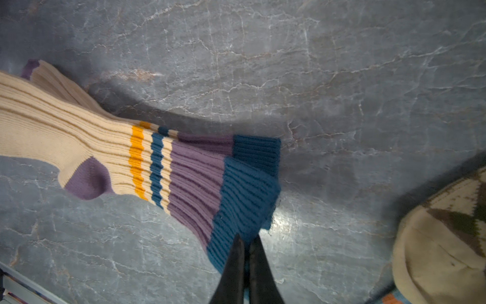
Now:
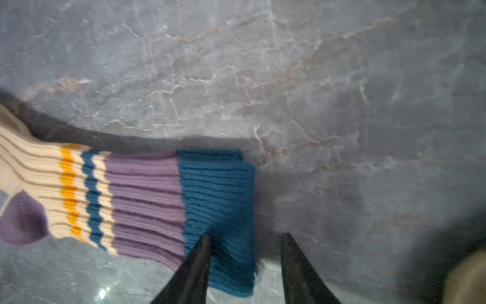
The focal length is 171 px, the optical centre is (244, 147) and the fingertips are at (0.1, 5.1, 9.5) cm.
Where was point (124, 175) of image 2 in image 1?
[185, 157]
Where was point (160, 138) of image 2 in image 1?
[215, 123]
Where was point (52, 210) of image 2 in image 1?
[118, 173]
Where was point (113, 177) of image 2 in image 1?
[177, 157]
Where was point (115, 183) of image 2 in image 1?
[176, 162]
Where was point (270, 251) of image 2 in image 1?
[290, 209]
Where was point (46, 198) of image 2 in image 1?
[113, 163]
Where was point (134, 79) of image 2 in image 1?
[200, 78]
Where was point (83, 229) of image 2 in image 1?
[146, 191]
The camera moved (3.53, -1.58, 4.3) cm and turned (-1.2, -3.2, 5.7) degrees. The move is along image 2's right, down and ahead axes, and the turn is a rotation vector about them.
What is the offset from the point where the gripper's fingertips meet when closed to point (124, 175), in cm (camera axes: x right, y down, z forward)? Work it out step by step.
Match in image 1: (185, 157)
Lens distortion: small
Without the rotation = (185, 157) rotated by (1.2, 3.2, -5.7) degrees = (197, 159)
Disparity in x = 197 - 124 = 73 px
Pixels from centre = 197 - 244 = -47 px
Depth = (focal length * move right - pixels from centre * move ahead) / disparity = (171 * 3.53 - (-47) * 4.3) / 73 = (603.63 - (-202.1)) / 73 = 805.73 / 73 = 11.0 cm
Right of the camera = (x - centre x) * depth / focal length = (124 - 244) * 11.0 / 171 = -7.7 cm
Down from the camera = (y - centre y) * depth / focal length = (175 - 147) * 11.0 / 171 = 1.8 cm
From the fingertips = (right, down, depth) - fingertips = (-7.7, 1.8, 11.0) - (0.1, 5.1, 9.5) = (-7.8, -3.3, 1.5) cm
Is that point where the fingertips would close? no
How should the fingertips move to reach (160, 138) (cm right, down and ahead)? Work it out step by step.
Match in image 1: (215, 123)
Lens distortion: small
Without the rotation = (215, 123) rotated by (1.2, 3.2, -5.7) degrees = (222, 122)
Disparity in x = 222 - 160 = 62 px
Pixels from centre = 222 - 244 = -22 px
Depth = (focal length * move right - pixels from centre * move ahead) / disparity = (171 * 3.53 - (-22) * 4.3) / 62 = (603.63 - (-94.6)) / 62 = 698.23 / 62 = 11.3 cm
Right of the camera = (x - centre x) * depth / focal length = (160 - 244) * 11.3 / 171 = -5.6 cm
Down from the camera = (y - centre y) * depth / focal length = (138 - 147) * 11.3 / 171 = -0.6 cm
From the fingertips = (right, down, depth) - fingertips = (-5.6, -0.6, 11.3) - (0.1, 5.1, 9.5) = (-5.7, -5.7, 1.8) cm
Is that point where the fingertips would close? no
